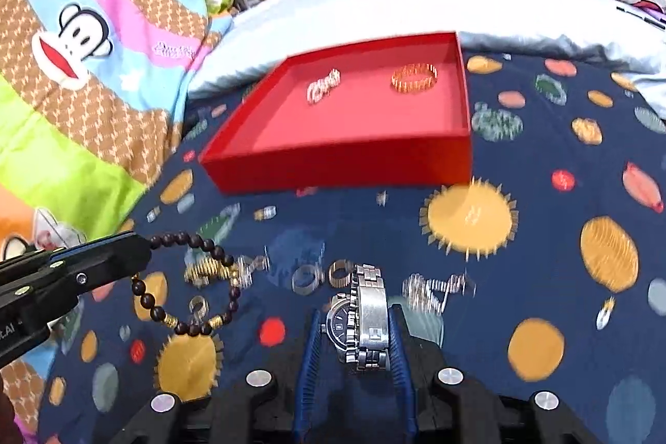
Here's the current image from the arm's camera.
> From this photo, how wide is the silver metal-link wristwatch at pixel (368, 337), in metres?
0.016 m
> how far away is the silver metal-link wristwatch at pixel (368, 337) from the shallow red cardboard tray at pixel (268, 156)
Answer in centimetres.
18.9 cm
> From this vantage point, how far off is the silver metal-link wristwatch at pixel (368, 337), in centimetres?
11.0 cm
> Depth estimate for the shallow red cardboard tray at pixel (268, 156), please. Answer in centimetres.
25.0 cm
